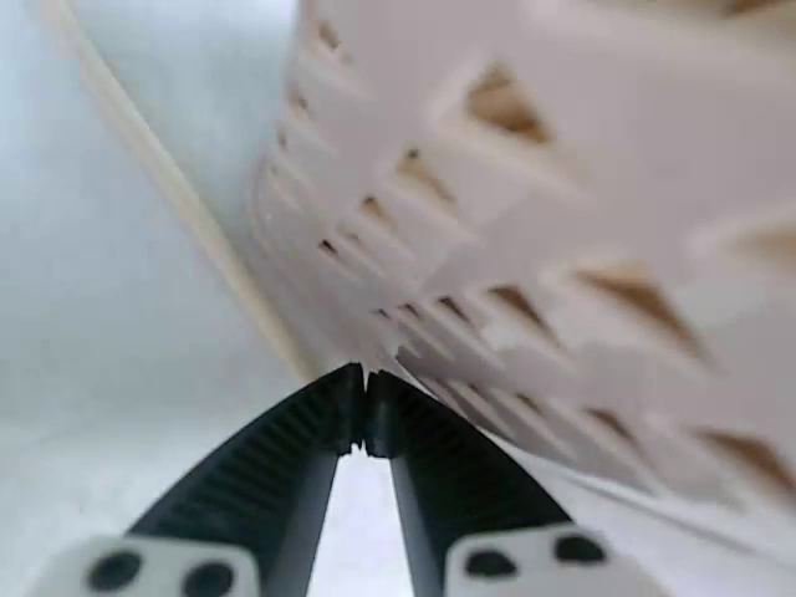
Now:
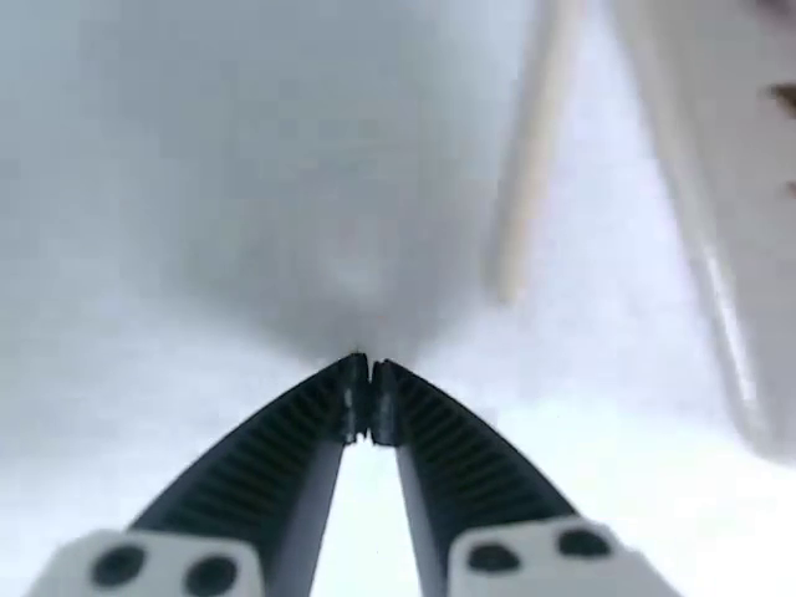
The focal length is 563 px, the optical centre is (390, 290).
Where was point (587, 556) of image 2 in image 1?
on the gripper
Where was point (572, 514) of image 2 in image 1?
on the gripper
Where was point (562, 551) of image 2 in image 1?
on the gripper
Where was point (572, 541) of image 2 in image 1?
on the gripper
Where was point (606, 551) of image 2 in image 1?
on the gripper
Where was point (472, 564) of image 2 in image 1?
on the gripper
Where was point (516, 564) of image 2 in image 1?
on the gripper
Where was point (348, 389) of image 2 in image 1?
on the gripper
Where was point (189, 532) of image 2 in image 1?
on the gripper
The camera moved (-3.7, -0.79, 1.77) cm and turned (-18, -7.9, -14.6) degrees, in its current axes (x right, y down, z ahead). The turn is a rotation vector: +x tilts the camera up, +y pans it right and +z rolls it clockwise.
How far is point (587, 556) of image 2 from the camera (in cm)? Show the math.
Match in image 1: it moves with the camera, so can't triangulate
Estimated depth ~ 7.6 cm
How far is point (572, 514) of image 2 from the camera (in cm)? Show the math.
Match in image 1: it moves with the camera, so can't triangulate
Estimated depth ~ 8.6 cm
